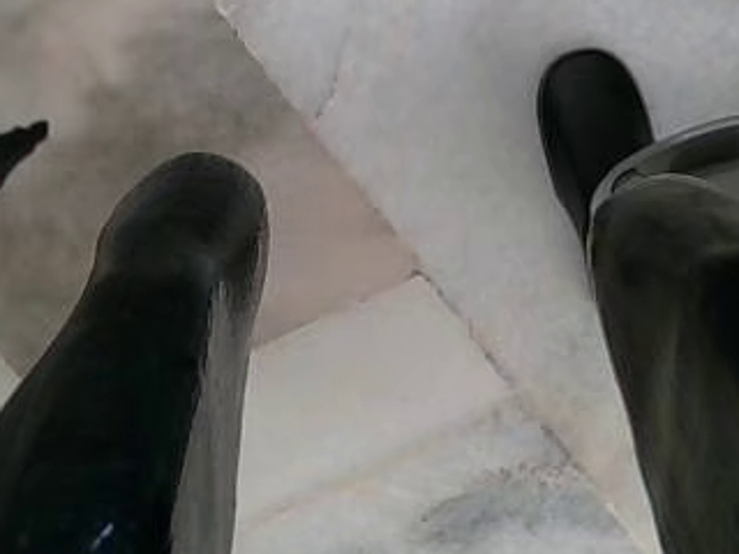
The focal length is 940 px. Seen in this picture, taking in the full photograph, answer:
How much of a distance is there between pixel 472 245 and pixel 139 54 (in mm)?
268

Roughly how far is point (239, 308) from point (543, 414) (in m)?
0.608

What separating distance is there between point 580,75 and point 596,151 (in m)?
0.051

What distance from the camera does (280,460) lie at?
713 mm

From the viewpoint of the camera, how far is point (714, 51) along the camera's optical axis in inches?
23.47

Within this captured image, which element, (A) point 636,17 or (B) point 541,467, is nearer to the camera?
(A) point 636,17

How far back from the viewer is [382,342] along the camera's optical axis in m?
0.674

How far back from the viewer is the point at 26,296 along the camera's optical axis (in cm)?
70.1

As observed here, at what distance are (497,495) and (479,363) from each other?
0.340ft

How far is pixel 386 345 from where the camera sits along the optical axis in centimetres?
67.4

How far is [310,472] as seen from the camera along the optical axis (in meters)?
0.712

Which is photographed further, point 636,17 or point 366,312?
point 366,312

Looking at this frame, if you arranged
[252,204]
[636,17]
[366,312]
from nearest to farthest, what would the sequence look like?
[252,204] < [636,17] < [366,312]

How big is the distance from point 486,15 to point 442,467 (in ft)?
1.067

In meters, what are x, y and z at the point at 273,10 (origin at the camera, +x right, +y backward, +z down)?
(-0.065, -0.620, -0.182)

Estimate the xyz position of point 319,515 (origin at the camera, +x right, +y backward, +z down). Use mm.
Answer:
(-37, -723, 176)

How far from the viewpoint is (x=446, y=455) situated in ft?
2.278

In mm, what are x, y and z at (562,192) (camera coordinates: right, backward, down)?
(131, -628, -58)

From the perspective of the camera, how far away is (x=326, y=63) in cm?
62.6

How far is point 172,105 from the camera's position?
0.646 meters

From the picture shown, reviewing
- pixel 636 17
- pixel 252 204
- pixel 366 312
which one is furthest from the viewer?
pixel 366 312

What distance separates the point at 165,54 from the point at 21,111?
11.6cm
